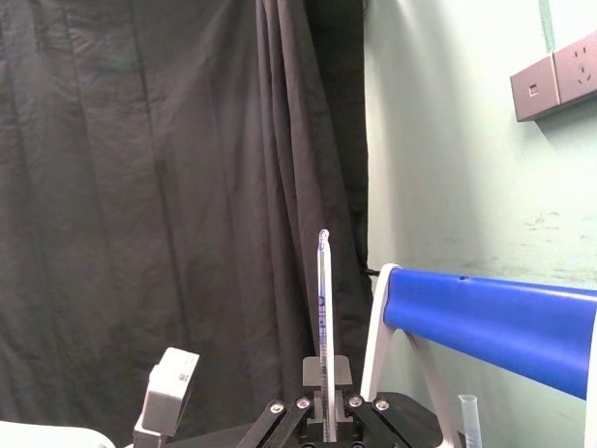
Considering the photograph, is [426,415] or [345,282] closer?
[426,415]

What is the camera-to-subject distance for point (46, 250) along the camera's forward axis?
1.11 meters

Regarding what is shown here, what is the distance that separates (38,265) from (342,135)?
0.97 meters

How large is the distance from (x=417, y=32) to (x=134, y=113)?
2.718ft

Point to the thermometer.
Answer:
(325,316)

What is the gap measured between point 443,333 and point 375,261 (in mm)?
1025

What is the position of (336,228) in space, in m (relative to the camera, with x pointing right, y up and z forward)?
(0.089, -0.011, 0.895)

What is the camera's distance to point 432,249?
1043mm

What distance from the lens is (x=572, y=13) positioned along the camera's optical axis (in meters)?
0.61

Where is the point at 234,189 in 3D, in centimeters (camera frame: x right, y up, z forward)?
(-18.9, 10.4, 113.8)

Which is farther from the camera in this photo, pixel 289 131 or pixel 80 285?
pixel 80 285

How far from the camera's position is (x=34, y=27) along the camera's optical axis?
1.14m

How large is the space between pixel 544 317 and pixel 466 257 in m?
0.69

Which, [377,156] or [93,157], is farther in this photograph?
[377,156]

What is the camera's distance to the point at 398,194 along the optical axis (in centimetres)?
118.7

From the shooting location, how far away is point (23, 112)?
44.61 inches

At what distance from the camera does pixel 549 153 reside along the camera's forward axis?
0.68 m

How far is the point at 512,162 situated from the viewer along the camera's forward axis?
29.69 inches
